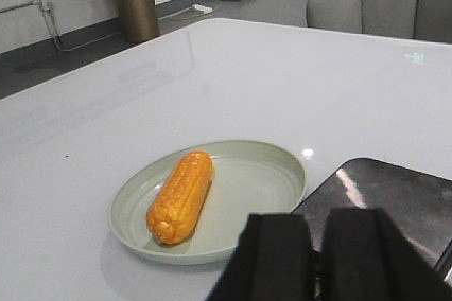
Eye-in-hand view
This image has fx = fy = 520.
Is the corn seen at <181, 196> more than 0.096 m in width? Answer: No
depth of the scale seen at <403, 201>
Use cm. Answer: 46.3 cm
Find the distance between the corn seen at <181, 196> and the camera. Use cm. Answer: 49.3 cm
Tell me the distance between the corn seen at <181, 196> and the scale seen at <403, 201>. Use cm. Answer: 20.5 cm
